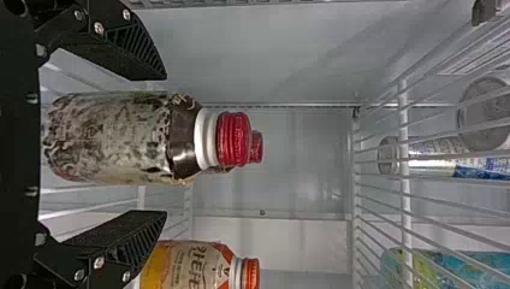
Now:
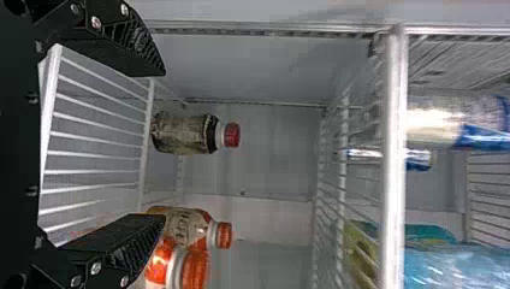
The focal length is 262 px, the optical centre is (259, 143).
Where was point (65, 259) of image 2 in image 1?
on the gripper
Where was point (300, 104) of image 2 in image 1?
[327, 104]
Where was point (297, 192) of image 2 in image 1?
[327, 208]
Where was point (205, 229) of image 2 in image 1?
[226, 271]
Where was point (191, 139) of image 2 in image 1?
hidden
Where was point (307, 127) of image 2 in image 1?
[334, 131]
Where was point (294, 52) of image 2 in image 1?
[347, 29]
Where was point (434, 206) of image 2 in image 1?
[494, 218]
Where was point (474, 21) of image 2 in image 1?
out of view
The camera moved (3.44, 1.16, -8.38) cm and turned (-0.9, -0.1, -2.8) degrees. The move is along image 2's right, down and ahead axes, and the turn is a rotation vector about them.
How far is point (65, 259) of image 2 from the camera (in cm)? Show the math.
Match in image 1: it moves with the camera, so can't triangulate
Depth by eye ≈ 9.2 cm
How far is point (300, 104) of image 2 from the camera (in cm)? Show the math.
Match in image 1: (327, 104)
Lens distortion: small
Without the rotation = (327, 104) rotated by (0.9, 0.1, 2.8) degrees = (330, 103)
Disparity in x = 330 - 300 = 30 px
Pixels from centre = 330 - 259 = 71 px
Depth = (focal length · move right - pixels from centre · move ahead) / disparity = (262 · 3.44 - 71 · (-8.38)) / 30 = (901.28 - (-594.98)) / 30 = 1496.26 / 30 = 49.9 cm
